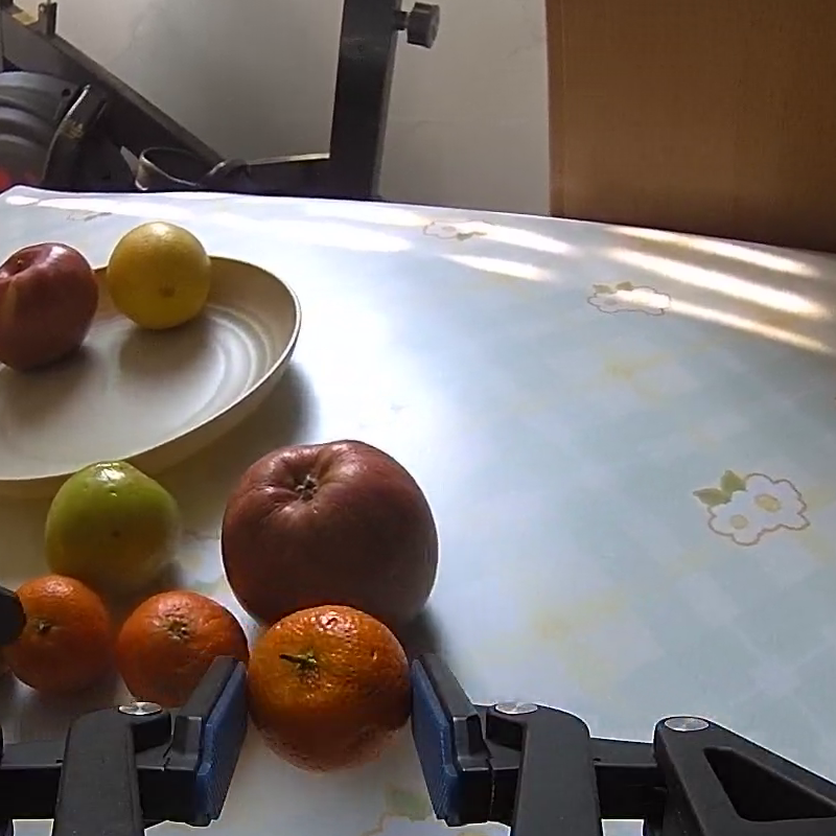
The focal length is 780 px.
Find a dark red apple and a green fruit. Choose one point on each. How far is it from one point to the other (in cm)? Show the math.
Dark red apple: pixel (332, 521), depth ≈ 21.4 cm
Green fruit: pixel (112, 521), depth ≈ 25.0 cm
Difference across the image ≈ 7.2 cm
Depth difference = 25.0 − 21.4 = 3.6 cm
Total distance = √(difference across the image² + depth difference²) = √(7.2² + 3.6²) = 8.0 cm
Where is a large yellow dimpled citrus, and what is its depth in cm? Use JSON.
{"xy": [158, 268], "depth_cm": 37.9}
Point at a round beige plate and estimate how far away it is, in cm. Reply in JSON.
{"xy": [141, 395], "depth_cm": 36.5}
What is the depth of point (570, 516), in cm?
27.6
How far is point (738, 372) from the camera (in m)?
0.329
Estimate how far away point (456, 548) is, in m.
0.273
